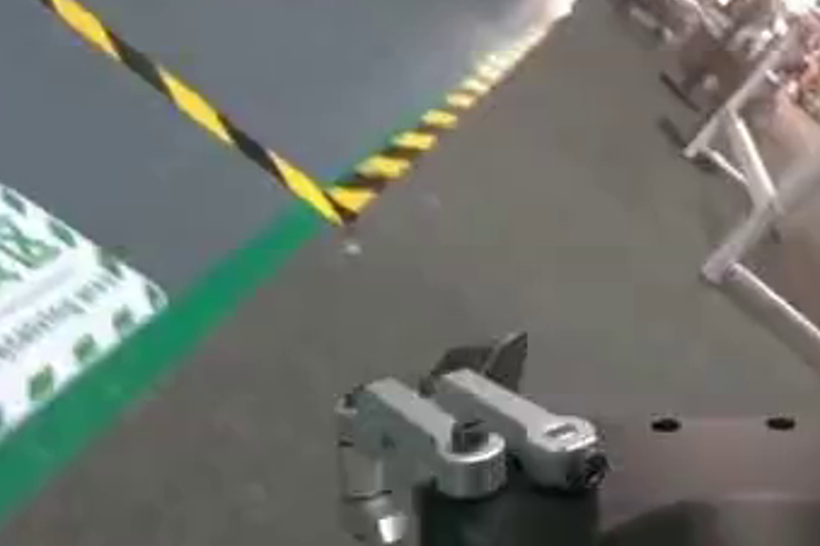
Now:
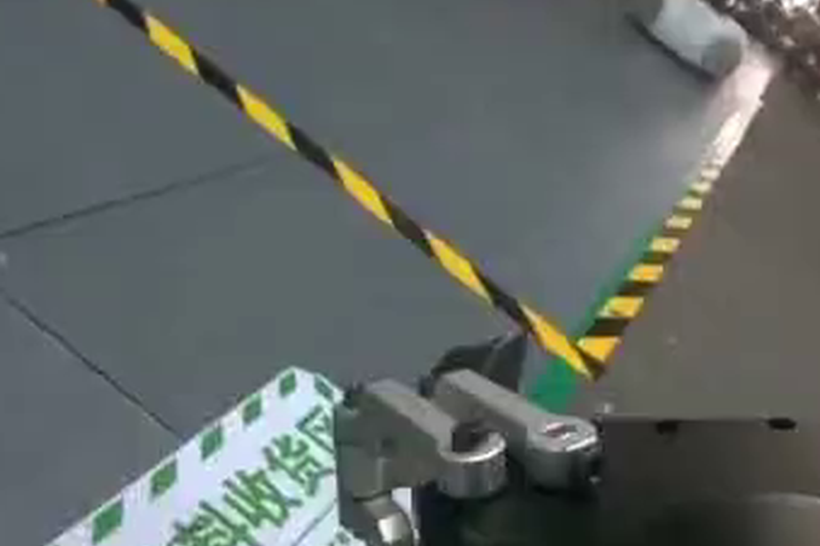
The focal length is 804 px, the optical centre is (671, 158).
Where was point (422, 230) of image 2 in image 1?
[154, 67]
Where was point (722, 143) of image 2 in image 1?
[520, 38]
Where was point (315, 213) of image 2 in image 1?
[19, 34]
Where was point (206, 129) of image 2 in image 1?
out of view
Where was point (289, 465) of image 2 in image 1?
out of view
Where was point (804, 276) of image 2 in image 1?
[587, 167]
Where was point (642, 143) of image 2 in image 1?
[431, 27]
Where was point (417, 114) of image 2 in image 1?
out of view
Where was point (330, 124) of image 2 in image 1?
out of view
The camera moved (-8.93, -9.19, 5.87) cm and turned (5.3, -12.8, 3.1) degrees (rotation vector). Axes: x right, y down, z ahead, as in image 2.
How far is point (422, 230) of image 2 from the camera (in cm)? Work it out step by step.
Same point in image 1: (154, 67)
Lens distortion: small
Corrected for the turn = (154, 67) rotated by (-5.3, 12.8, -3.1) degrees = (379, 168)
Disparity in y = 168 − 230 = -62 px
Pixels from centre = 168 − 158 = 10 px
Depth = (focal length × move down − pixels from centre × move ahead) / disparity = (804 × (-9.19) − 10 × 5.87) / (-62) = (-7388.76 − 58.7) / (-62) = -7447.46 / (-62) = 120.1 cm
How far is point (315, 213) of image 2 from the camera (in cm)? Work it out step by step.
Same point in image 1: (19, 34)
Lens distortion: too large to triangulate
Depth by eye ≈ 107.7 cm
